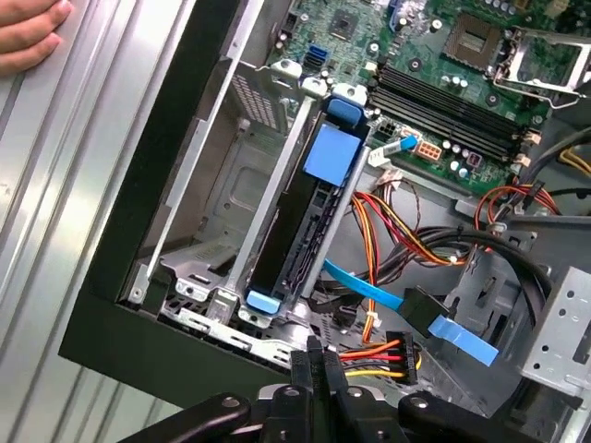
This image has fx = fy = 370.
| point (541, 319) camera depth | 18.7 centimetres |
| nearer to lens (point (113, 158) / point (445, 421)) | point (445, 421) |
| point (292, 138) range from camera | 18.8 centimetres |
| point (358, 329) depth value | 31.1 centimetres |
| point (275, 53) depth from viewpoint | 32.2 centimetres |
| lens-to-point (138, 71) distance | 34.2 centimetres |
